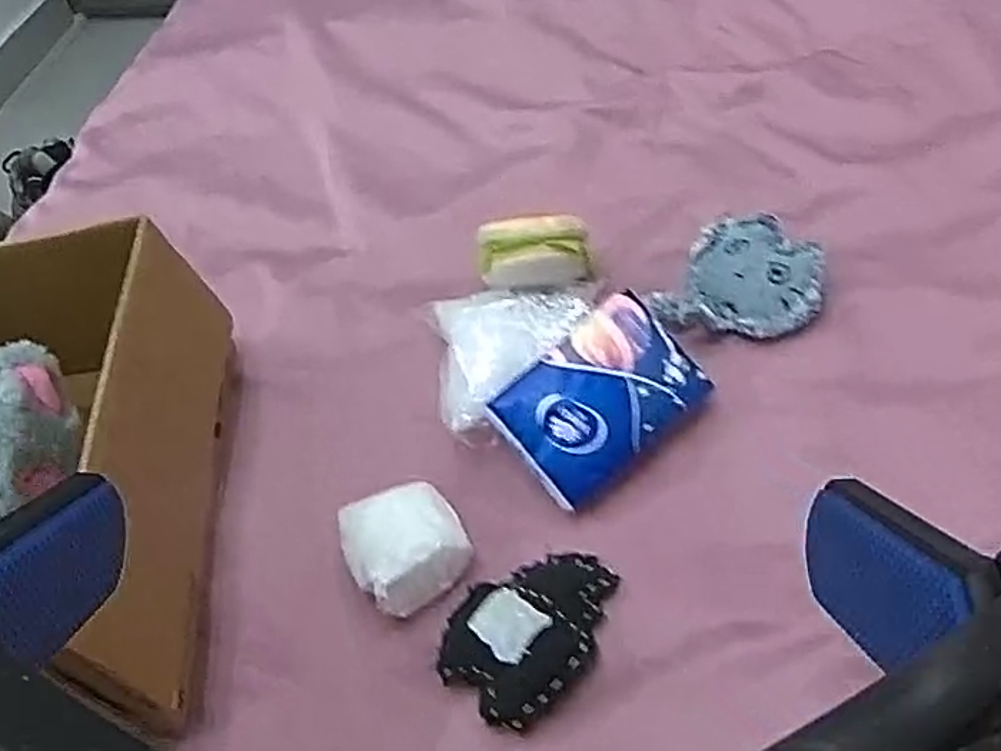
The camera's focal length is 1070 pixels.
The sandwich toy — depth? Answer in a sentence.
The image puts the sandwich toy at a depth of 450 mm.

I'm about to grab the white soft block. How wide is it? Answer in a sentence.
To grasp the white soft block, the gripper must open about 47 mm.

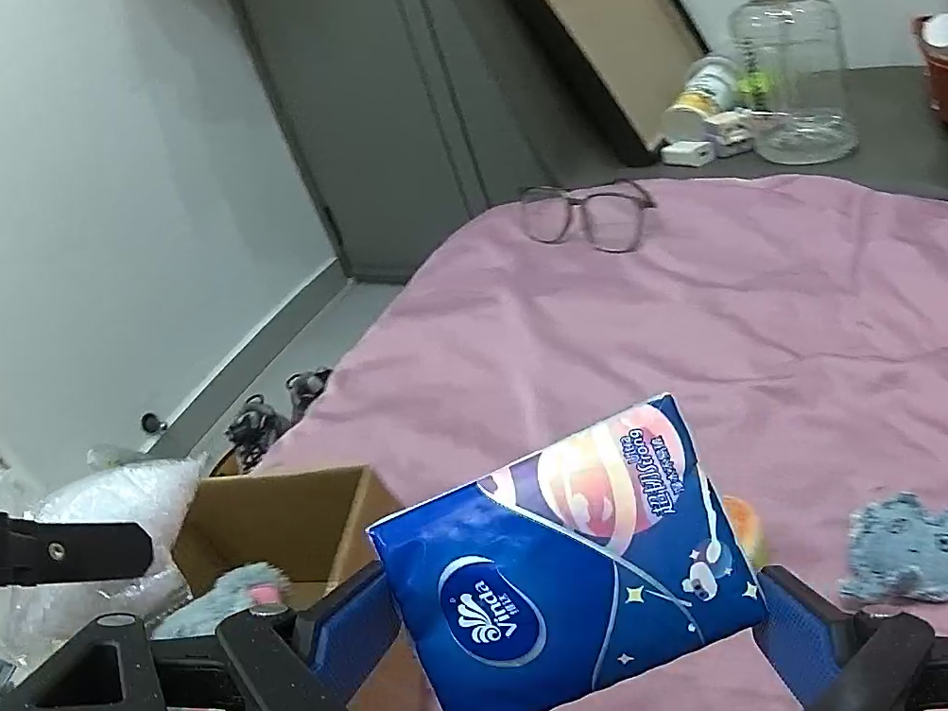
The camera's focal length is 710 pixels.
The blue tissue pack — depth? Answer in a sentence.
The image puts the blue tissue pack at a depth of 125 mm.

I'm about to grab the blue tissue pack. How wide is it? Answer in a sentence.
To grasp the blue tissue pack, the gripper must open about 45 mm.

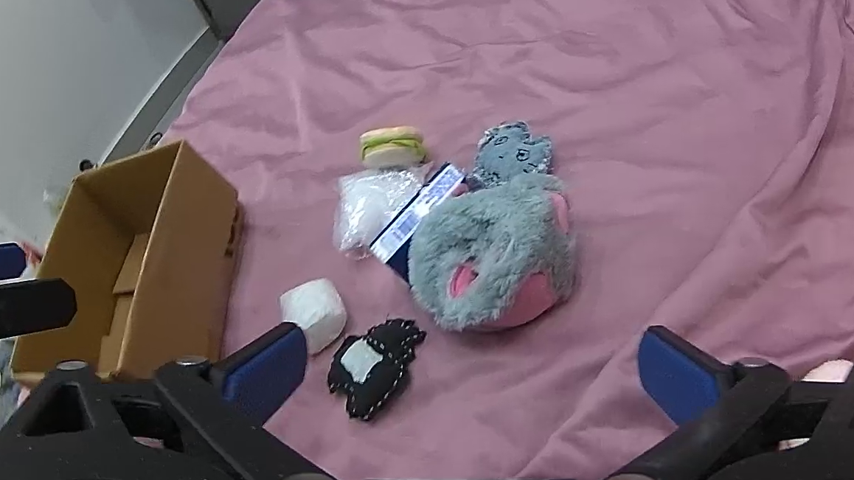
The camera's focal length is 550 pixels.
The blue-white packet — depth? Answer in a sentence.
The image puts the blue-white packet at a depth of 332 mm.

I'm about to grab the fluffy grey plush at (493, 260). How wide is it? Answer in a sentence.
To grasp the fluffy grey plush at (493, 260), the gripper must open about 96 mm.

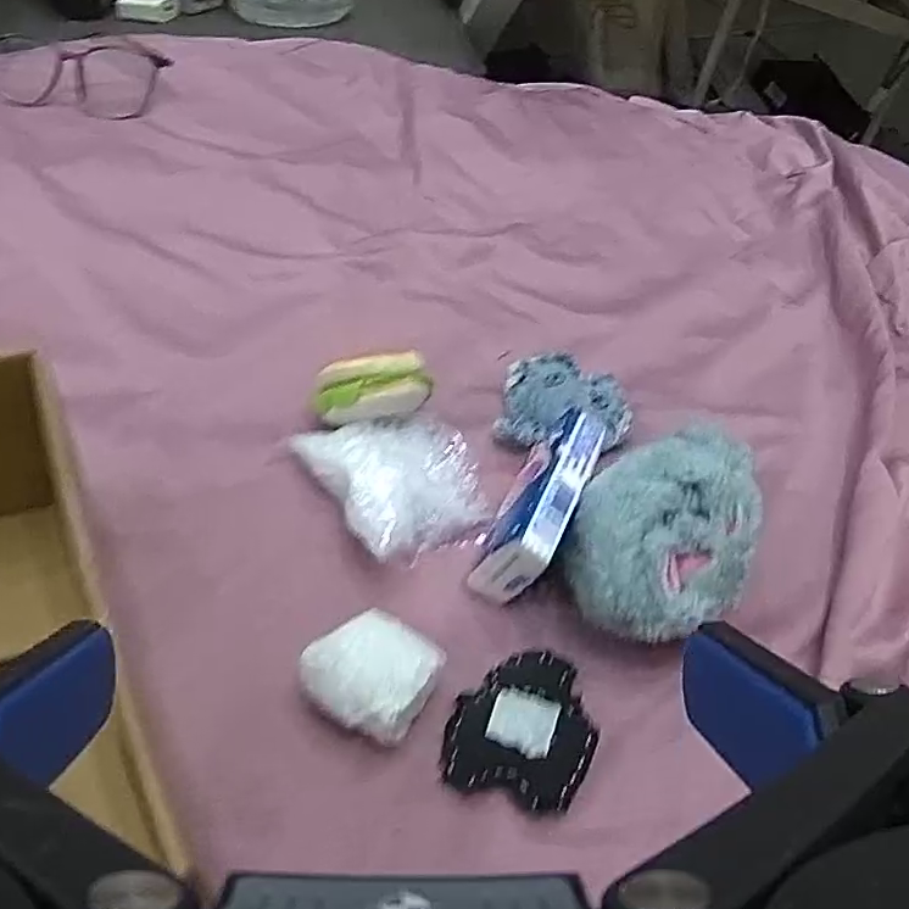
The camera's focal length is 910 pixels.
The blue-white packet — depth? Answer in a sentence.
The image puts the blue-white packet at a depth of 350 mm.

